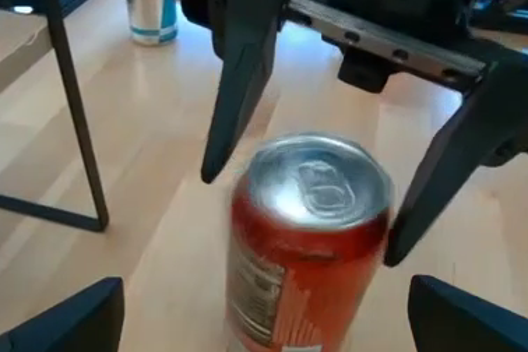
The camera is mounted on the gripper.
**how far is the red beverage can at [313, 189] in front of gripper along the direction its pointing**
Only counting the approach direction, the red beverage can at [313, 189] is forward of the fingertip plane by 2.2 inches.

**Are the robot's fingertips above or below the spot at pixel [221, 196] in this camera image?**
In the camera image, the robot's fingertips are below the spot at pixel [221, 196].

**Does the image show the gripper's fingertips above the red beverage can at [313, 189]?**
No.

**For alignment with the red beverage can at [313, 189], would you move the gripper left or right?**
To bring the tool in line with the red beverage can at [313, 189], nudge it right.

